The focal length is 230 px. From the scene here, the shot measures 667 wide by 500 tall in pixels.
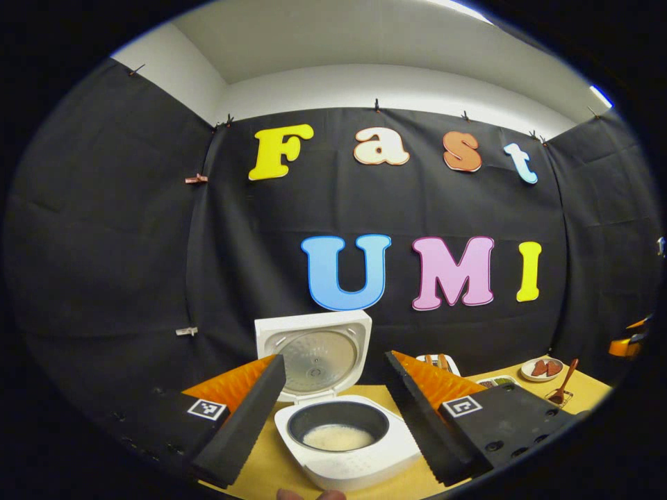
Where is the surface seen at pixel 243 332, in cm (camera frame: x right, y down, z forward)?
(-35.4, 37.1, 77.1)

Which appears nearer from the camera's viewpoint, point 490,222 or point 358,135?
point 490,222

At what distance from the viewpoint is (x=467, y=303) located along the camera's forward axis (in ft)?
2.32

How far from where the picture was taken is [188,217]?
2.672 feet

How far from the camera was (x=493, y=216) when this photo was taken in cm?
73.3

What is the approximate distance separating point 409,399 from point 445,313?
760 mm

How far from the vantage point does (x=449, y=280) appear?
73.6cm

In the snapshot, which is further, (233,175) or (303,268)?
(233,175)

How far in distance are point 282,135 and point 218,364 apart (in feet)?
3.92

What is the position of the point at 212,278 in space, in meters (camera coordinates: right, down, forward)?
(-0.492, 0.133, 0.809)

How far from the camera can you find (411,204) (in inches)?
31.45

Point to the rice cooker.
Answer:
[346,444]

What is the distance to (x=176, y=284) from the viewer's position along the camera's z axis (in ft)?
2.37

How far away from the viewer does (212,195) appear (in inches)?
34.25

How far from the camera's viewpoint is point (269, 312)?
774 mm

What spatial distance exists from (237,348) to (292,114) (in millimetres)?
1246

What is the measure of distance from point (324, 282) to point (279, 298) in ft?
0.58

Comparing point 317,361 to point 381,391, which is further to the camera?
point 381,391
